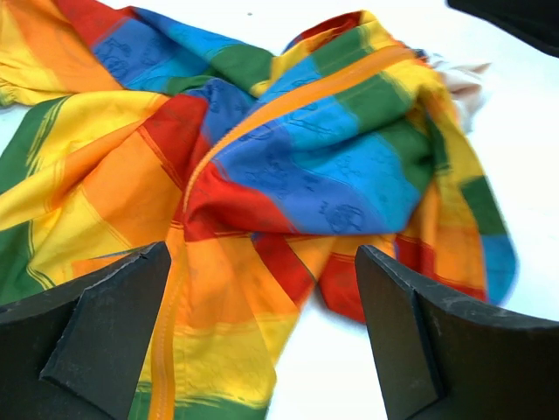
**Which way is the orange zipper teeth at (371, 65) from the gripper, left or right?**
right

**Forward gap along the gripper's pointing direction between gripper tips and the orange zipper teeth at (371, 65)? No need to be exact. Write numbers in words.**
seven inches

